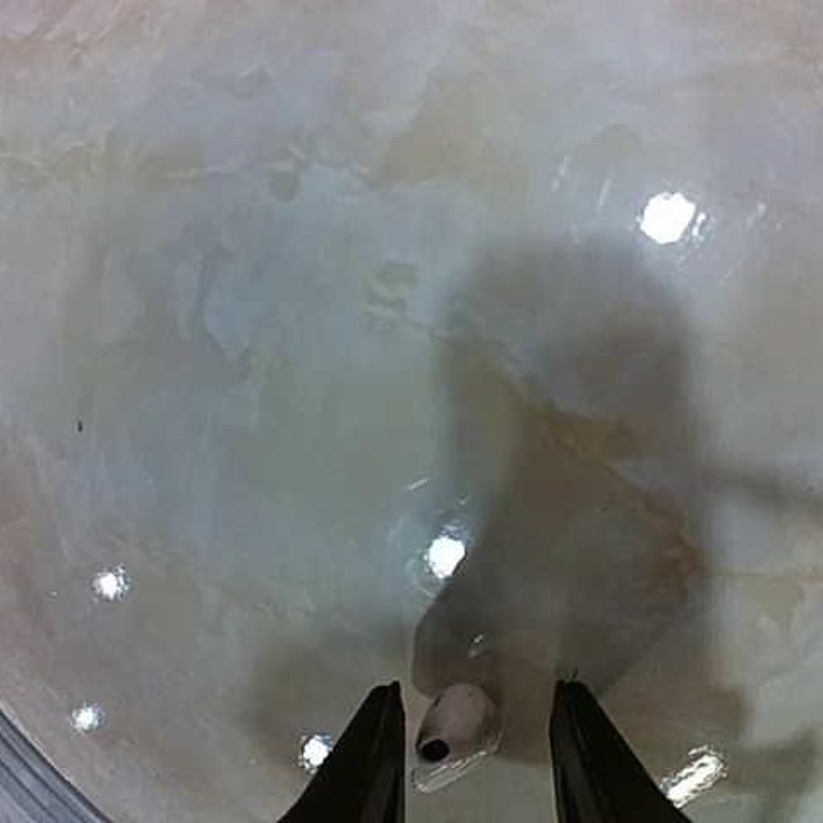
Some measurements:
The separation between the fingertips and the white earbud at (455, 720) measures 5 mm.
